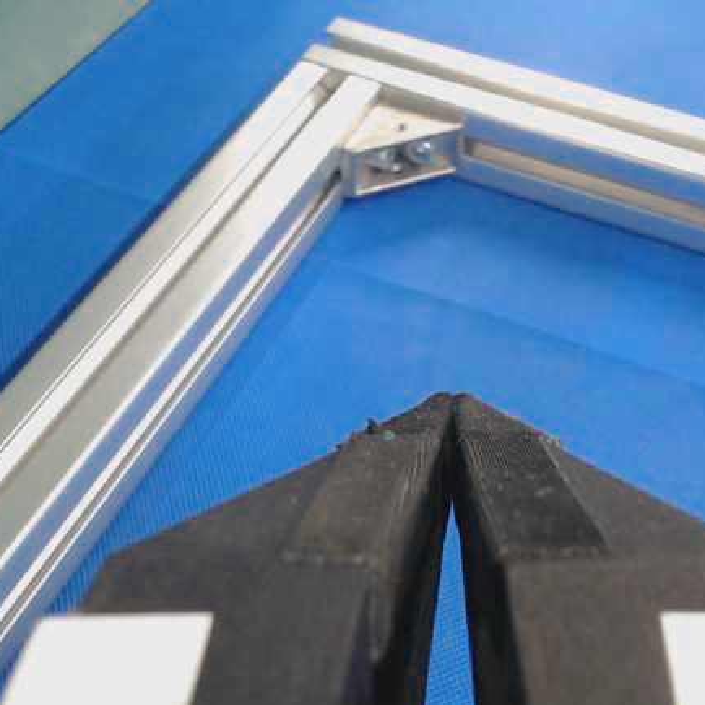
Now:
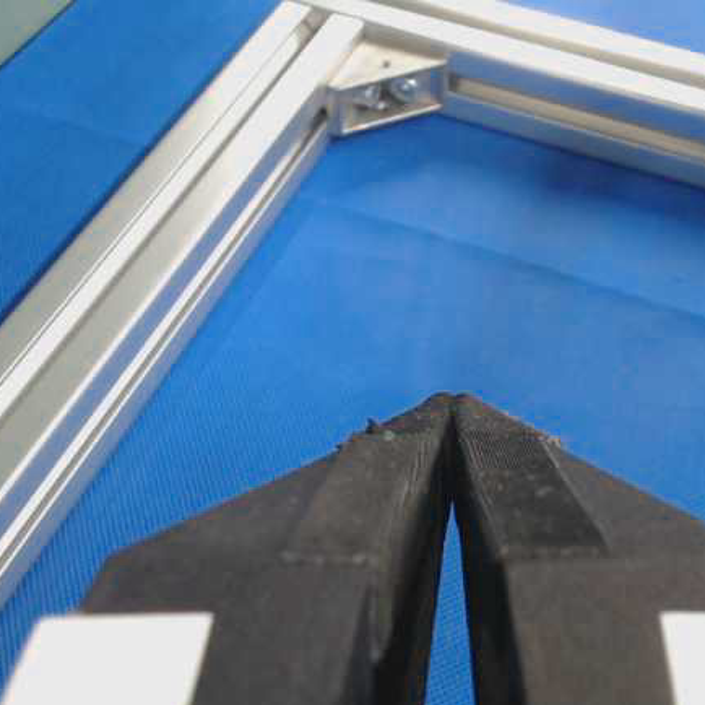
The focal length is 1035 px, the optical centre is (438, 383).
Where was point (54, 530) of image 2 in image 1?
[57, 591]
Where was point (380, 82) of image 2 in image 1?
[396, 144]
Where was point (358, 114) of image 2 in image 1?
[372, 176]
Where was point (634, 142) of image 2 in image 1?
[648, 212]
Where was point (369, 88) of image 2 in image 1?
[384, 150]
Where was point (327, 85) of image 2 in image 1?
[342, 147]
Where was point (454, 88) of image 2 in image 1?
[469, 152]
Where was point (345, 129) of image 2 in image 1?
[358, 190]
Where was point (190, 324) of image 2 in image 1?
[201, 382]
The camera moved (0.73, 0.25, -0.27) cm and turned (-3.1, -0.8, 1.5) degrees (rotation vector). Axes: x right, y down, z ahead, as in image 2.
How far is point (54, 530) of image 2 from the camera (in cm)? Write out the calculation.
Same point in image 1: (57, 591)
Lens distortion: small
Without the rotation = (57, 591) rotated by (3.1, 0.8, -1.5) degrees = (82, 542)
Disparity in x = 82 - 54 = 28 px
Pixels from centre = 82 - 438 = -356 px
Depth = (focal length · move right - pixels from centre · move ahead) / disparity = (1035 · 0.73 - (-356) · (-0.27)) / 28 = (755.55 - 96.12) / 28 = 659.43 / 28 = 23.6 cm
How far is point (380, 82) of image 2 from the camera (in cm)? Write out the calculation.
Same point in image 1: (396, 144)
Lens distortion: small
Without the rotation = (396, 144) rotated by (3.1, 0.8, -1.5) degrees = (403, 85)
Disparity in x = 403 - 380 = 23 px
Pixels from centre = 403 - 438 = -35 px
Depth = (focal length · move right - pixels from centre · move ahead) / disparity = (1035 · 0.73 - (-35) · (-0.27)) / 23 = (755.55 - 9.45) / 23 = 746.1 / 23 = 32.4 cm
